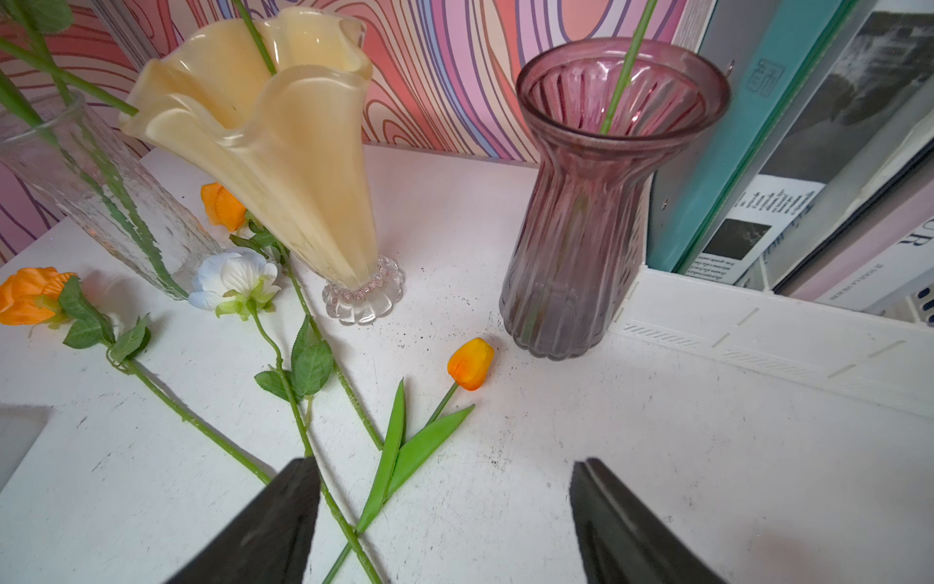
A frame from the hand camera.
Measure the small orange tulip bud near (468, 366) to the yellow vase near (267, 130), straight line. (Unit: mm) Answer in JSON. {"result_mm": 216}
Tell me the width of the small orange tulip bud near (468, 366) in the real world. (Unit: mm) Answer in JSON. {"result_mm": 43}
